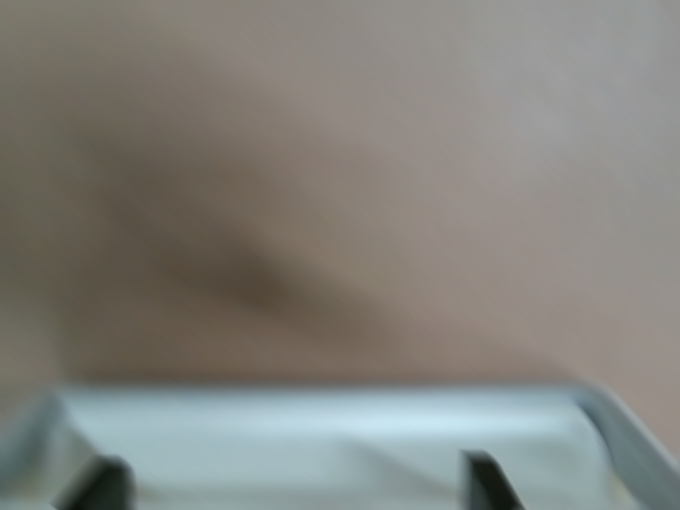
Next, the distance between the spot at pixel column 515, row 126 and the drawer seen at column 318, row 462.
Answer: about 17.9cm
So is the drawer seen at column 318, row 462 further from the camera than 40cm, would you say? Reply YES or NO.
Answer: NO
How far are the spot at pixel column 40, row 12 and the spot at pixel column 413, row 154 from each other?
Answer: about 16.9cm
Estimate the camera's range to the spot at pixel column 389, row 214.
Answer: about 25.8cm
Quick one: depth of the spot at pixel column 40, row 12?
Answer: about 23.5cm
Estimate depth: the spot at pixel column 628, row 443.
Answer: about 23.7cm
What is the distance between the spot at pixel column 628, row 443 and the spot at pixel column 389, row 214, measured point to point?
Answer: about 14.0cm
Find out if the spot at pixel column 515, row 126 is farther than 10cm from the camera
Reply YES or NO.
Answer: YES
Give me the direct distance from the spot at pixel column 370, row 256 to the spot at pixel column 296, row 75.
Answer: about 8.7cm
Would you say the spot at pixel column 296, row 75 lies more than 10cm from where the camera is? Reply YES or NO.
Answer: YES
